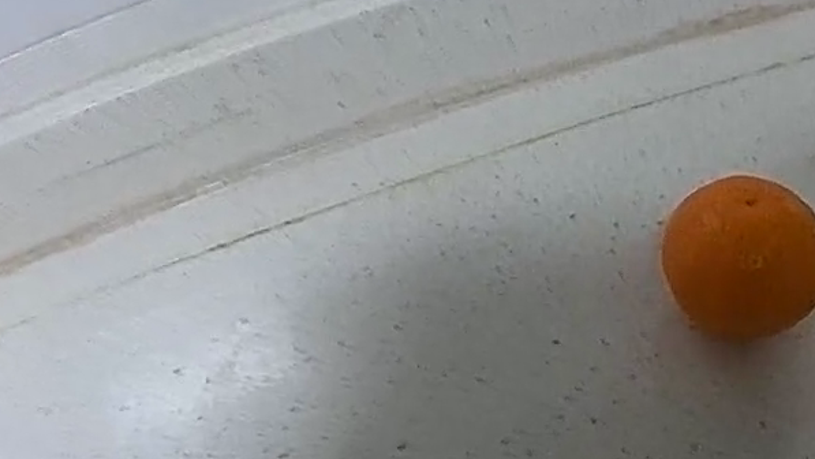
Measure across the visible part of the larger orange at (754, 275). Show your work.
Real span ~ 3.8 cm
Edges: (708, 183), (782, 331)
Apparent span = sqrt((782 - 708)**2 + (331 - 183)**2) = 165 px
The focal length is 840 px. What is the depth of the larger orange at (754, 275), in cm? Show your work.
Distance from the camera = focal length * real span / apparent span = 840 * 3.8 / 165 = 19.3 cm
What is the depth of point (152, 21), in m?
0.222
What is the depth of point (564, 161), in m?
0.249
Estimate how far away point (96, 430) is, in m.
0.199
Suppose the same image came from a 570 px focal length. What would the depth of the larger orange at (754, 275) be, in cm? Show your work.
Distance from the camera = focal length * real span / apparent span = 570 * 3.8 / 165 = 13.1 cm
